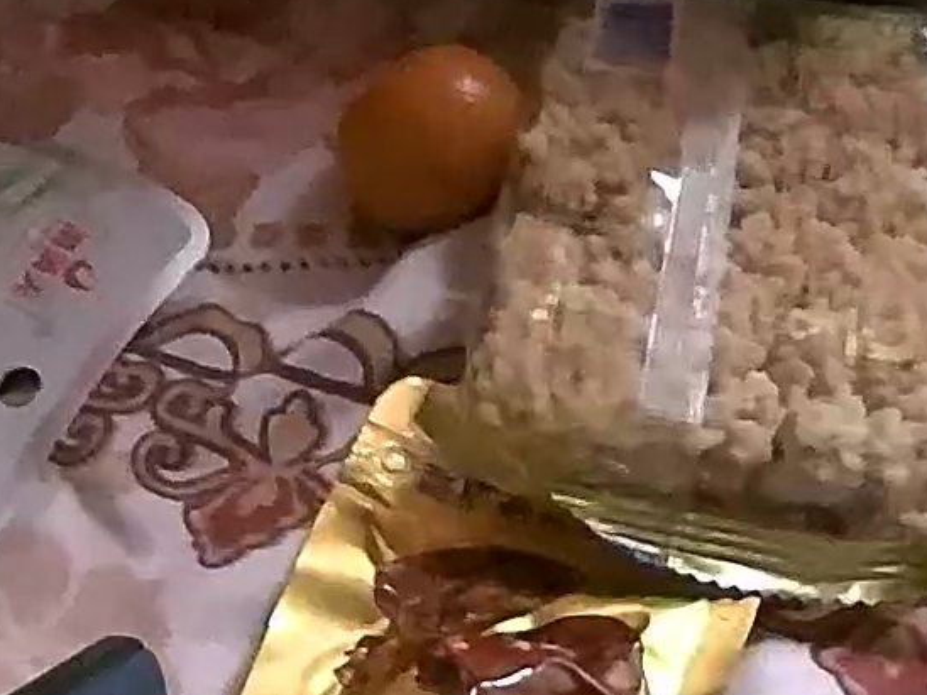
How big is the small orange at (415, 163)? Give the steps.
Physical span: about 3.3 cm
Opposite edges: (393, 230), (456, 47)
Span in the image = sqrt((456 - 393)^2 + (230 - 47)^2) = 194 px
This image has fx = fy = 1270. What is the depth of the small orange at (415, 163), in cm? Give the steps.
Depth = focal length * physical span / span in the image = 1270 * 3.3 / 194 = 21.6 cm
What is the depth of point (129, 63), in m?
0.242
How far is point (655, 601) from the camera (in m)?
0.170
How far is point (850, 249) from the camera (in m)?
0.188
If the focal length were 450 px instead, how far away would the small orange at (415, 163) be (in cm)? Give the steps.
Depth = focal length * physical span / span in the image = 450 * 3.3 / 194 = 7.7 cm
